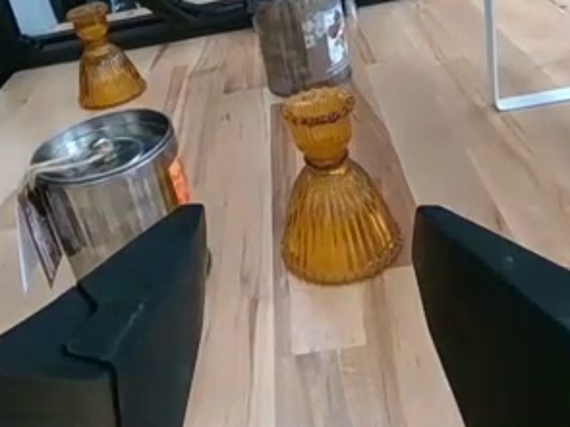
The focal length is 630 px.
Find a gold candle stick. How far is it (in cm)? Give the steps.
Position in the image: (341, 232)
Endpoints: (342, 89), (342, 281)
Span in the image = 281 - 89 = 192 px
Physical span ≈ 10.1 cm
Depth = focal length · physical span / span in the image = 630 · 10.1 / 192 = 33.1 cm
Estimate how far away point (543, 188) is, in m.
0.37
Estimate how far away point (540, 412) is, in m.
0.07
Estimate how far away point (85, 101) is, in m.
0.63
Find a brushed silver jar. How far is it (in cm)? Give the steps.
Position in the image: (114, 194)
Endpoints: (45, 219), (177, 146)
Span in the image = √((177 - 45)² + (219 - 146)²) = 151 px
Physical span ≈ 7.7 cm
Depth = focal length · physical span / span in the image = 630 · 7.7 / 151 = 32.1 cm
